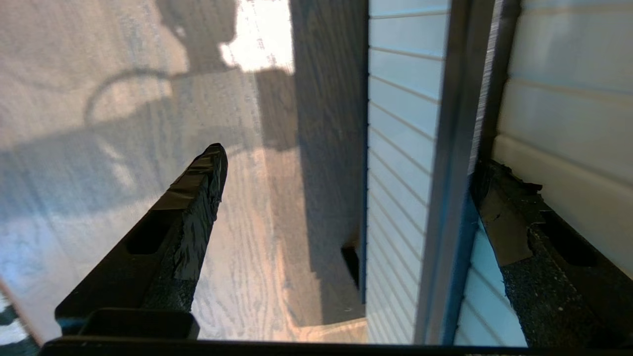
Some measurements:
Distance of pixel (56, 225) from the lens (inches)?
roughly 15 inches

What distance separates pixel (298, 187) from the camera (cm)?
roughly 43 centimeters

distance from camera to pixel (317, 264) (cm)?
roughly 49 centimeters

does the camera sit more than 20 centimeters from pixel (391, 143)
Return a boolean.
true

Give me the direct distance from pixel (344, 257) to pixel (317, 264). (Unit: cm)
roughly 4 centimeters

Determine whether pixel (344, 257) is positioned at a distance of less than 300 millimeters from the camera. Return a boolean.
false

